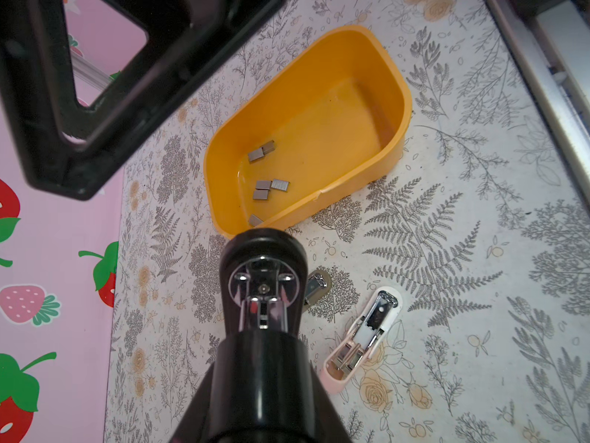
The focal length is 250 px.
Could you check if the pink stapler near column 363, row 337 is closer to the camera than 60 cm?
(a) Yes
(b) No
a
The staples near column 260, row 195 and the spot at pixel column 366, row 399: distance?
(a) 51.0 cm
(b) 25.7 cm
b
How far apart are the pink stapler near column 363, row 337 and the shiny stapler near column 317, row 285 in real space, point to point?
(a) 3.5 cm
(b) 6.6 cm
b
Depth reading at the staples near column 260, row 195?
(a) 130.9 cm
(b) 35.7 cm
(c) 250.8 cm
(d) 68.4 cm
b
how far between the spot at pixel column 398, row 186 and the spot at pixel column 441, row 215
(a) 4.8 cm
(b) 8.0 cm
a
What's the camera depth reading for the shiny stapler near column 317, row 285?
(a) 14.0 cm
(b) 57.4 cm
(c) 6.9 cm
(d) 28.3 cm
d
how far away is the spot at pixel column 292, row 54 from the spot at pixel column 247, row 365
(a) 20.1 cm
(b) 4.2 cm
(c) 43.7 cm
(d) 9.2 cm
c
How far is the spot at pixel column 544, row 13 located from the spot at pixel column 204, row 110?
(a) 46.1 cm
(b) 94.6 cm
a
